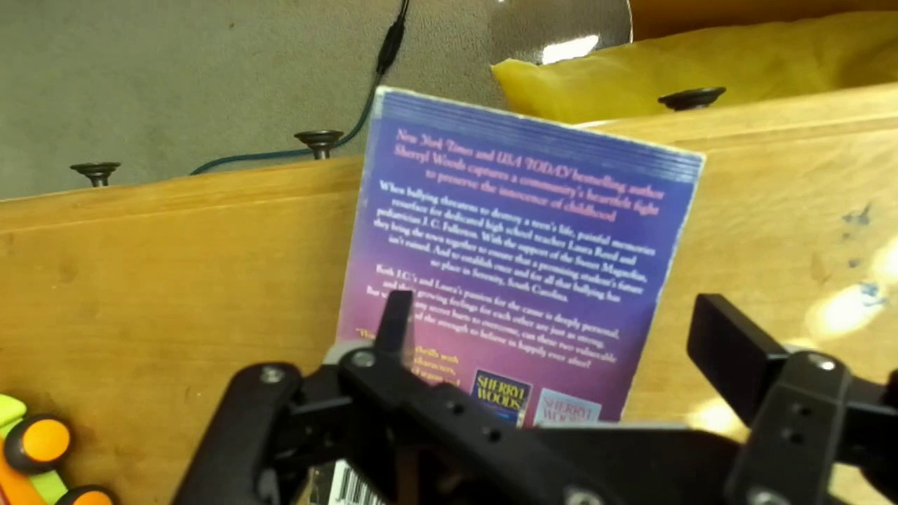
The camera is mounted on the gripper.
In this photo, with respect to the purple cover near 522,212, does the yellow pillow near 774,60 appear left or right?
=> right
In the image, is the yellow pillow near 774,60 up or down from the purple cover near 522,212?
=> up
For grasp planning: is the width of the purple cover near 522,212 less than 0.21m? Answer yes or no.
=> Yes
